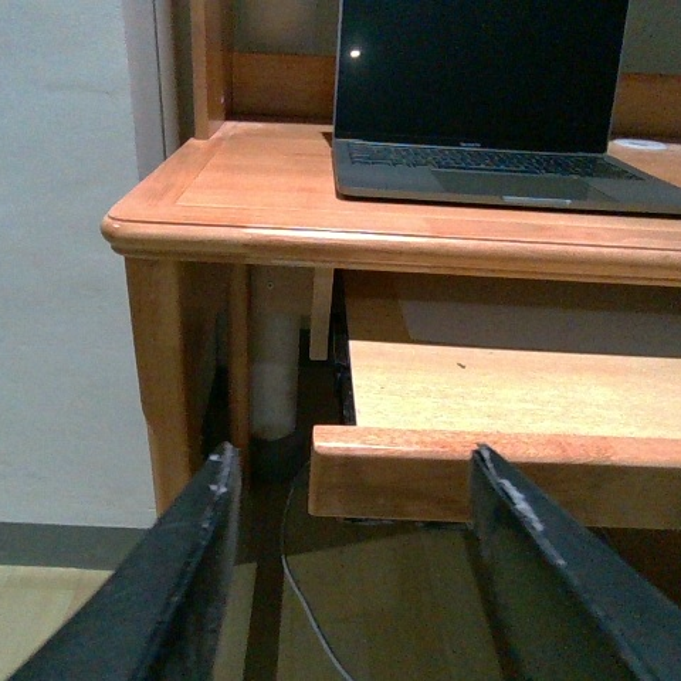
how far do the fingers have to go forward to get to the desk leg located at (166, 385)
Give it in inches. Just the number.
11.1
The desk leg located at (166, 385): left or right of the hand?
left
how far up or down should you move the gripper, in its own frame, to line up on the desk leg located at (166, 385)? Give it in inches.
down 6.7
